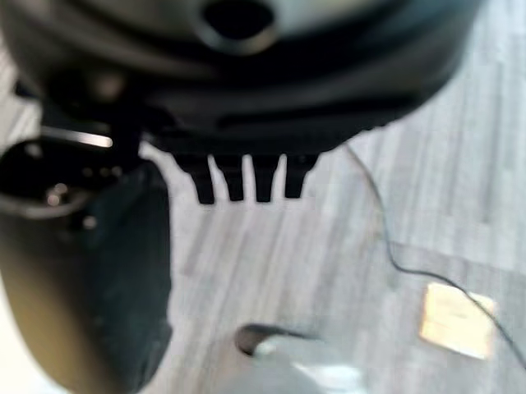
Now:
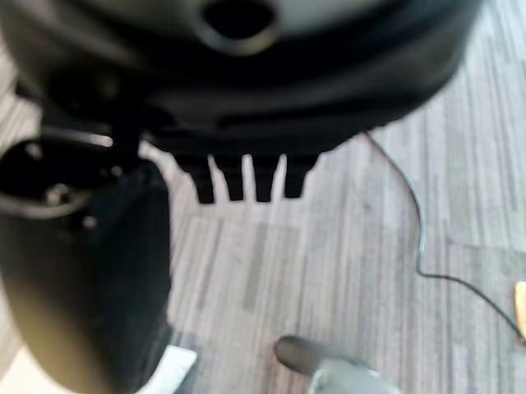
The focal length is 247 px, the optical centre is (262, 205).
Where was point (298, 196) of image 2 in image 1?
on the gripper
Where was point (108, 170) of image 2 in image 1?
on the gripper
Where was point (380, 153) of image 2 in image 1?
hidden
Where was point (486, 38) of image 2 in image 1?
hidden
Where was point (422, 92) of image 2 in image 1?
on the gripper
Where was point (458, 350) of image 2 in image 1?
[364, 334]
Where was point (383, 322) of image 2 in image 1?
[304, 300]
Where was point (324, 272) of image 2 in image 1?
[262, 250]
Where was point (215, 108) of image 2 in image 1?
on the gripper
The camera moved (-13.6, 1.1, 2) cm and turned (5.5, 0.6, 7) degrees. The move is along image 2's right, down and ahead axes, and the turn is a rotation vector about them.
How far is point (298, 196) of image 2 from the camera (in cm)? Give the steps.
In image 1: it moves with the camera, so can't triangulate
Estimated depth ~ 12.8 cm
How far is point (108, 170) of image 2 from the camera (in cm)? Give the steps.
In image 1: it moves with the camera, so can't triangulate
Estimated depth ~ 7.0 cm
